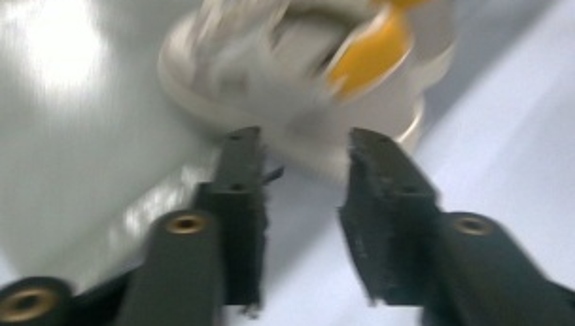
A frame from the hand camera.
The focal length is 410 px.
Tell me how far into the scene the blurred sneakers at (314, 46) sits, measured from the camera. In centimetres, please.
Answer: 16 cm.
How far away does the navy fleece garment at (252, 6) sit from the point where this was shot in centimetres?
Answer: I can't answer that: there isn't a navy fleece garment in the photo.
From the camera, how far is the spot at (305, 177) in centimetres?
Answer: 22 cm.
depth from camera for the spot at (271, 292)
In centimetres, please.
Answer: 19 cm.
